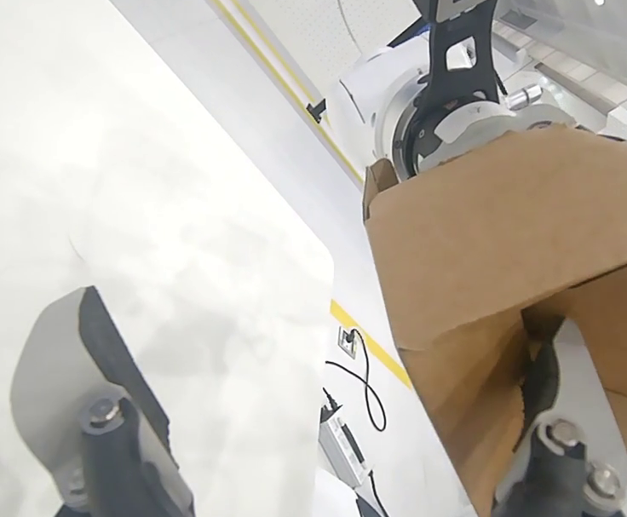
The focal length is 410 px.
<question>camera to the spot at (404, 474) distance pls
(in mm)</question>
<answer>1630mm.</answer>
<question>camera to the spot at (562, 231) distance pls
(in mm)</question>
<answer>89mm.</answer>
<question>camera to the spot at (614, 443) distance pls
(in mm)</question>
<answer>77mm.</answer>
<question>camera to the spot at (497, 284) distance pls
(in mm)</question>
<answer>87mm.</answer>
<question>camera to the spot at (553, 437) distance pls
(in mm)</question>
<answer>76mm.</answer>
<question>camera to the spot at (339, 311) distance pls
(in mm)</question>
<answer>1936mm.</answer>
